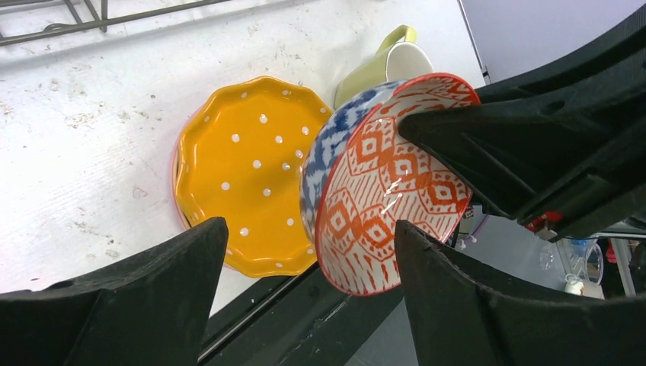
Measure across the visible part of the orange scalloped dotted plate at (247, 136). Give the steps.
Actual size: about 18.3 cm
Edges: (239, 270), (260, 77)
Size in the image = sqrt((260 - 239)^2 + (270 - 77)^2) = 194 px
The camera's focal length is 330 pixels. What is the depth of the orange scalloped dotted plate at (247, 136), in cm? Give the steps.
Distance from the camera = focal length * actual size / size in the image = 330 * 18.3 / 194 = 31.1 cm
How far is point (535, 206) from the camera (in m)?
0.161
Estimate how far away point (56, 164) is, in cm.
27.8
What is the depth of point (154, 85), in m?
0.323
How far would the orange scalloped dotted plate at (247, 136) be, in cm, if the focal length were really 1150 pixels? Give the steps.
Distance from the camera = focal length * actual size / size in the image = 1150 * 18.3 / 194 = 108.5 cm
